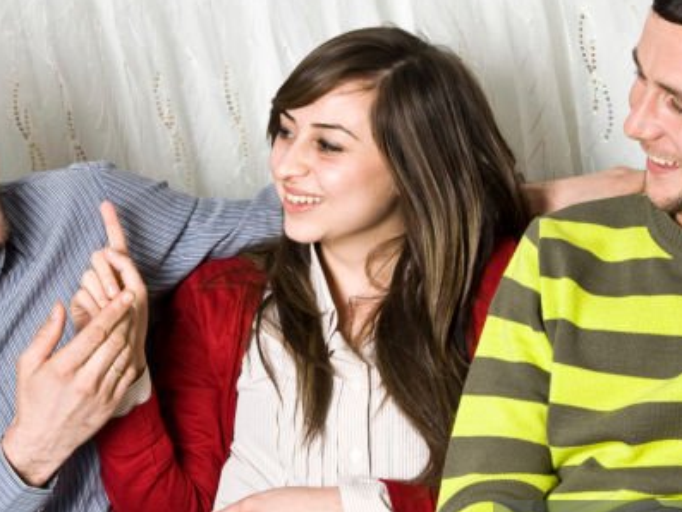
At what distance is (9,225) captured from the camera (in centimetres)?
215

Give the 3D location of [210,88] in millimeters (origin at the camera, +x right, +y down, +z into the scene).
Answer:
(-206, -262, 2512)

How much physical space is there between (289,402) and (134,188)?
16.2 inches

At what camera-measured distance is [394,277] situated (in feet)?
6.70

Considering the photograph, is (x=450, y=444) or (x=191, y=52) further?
(x=191, y=52)

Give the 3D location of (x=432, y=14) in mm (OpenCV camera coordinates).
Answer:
(132, -350, 2338)

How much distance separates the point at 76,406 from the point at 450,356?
465mm

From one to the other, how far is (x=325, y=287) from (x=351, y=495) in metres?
0.30

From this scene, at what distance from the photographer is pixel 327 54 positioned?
2038 millimetres

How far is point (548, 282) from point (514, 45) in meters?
0.63

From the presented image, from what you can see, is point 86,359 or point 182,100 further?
point 182,100

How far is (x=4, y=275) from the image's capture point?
2.12m

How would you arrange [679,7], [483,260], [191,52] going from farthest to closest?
[191,52], [483,260], [679,7]

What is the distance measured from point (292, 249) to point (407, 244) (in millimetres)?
157

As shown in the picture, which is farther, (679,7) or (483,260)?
(483,260)

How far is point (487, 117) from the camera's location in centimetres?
207

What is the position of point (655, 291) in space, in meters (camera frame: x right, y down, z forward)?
(0.35, 0.04, 1.75)

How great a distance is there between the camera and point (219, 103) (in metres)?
2.51

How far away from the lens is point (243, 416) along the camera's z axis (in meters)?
2.05

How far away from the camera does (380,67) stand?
203cm

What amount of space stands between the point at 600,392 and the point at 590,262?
15 centimetres

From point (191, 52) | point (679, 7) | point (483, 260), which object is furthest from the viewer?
point (191, 52)

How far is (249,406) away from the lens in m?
2.04
